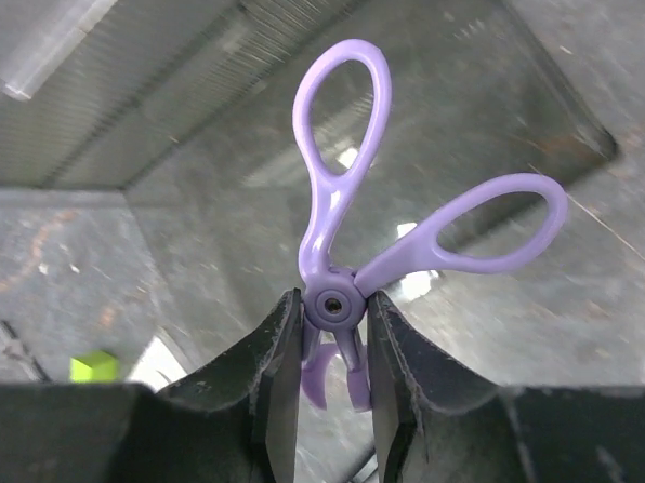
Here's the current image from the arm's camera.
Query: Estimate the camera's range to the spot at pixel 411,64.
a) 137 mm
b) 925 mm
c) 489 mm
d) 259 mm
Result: d)
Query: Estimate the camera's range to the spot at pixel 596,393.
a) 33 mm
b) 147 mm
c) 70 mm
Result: a)
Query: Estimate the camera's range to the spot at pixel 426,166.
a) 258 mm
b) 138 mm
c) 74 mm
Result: a)
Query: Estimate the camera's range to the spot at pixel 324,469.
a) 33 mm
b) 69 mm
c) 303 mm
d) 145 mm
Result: c)
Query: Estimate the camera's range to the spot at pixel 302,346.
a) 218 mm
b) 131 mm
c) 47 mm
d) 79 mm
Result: b)
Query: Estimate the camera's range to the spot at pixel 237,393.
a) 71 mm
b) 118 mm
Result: a)
